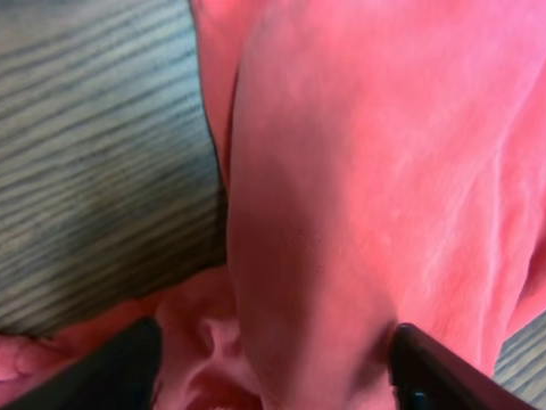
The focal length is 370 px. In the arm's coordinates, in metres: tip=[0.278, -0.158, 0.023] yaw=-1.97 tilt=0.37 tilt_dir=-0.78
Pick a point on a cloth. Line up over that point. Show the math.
Cloth: pixel (425, 121)
Going straight down, the gripper lands at: (274, 335)
Error right in the image ≈ 0.043 m
Error up in the image ≈ 0.056 m
Image right, in the arm's axes = (cos(yaw), sin(yaw)) = (cos(-1.97), sin(-1.97)) = (-0.389, -0.921)
Image up, in the arm's axes = (-sin(yaw), cos(yaw)) = (0.921, -0.389)
Move = error right × image right + error up × image up = 0.043 × (-0.389, -0.921) + 0.056 × (0.921, -0.389) = (0.035, -0.061) m
Goal = tip + move = (0.278, -0.158) + (0.035, -0.061) = (0.313, -0.219) m
Length of the move = √(0.035² + (-0.061)²) = 0.070 m
Already lined up (within 0.02 m)? 0.070 ≥ 0.02, so no
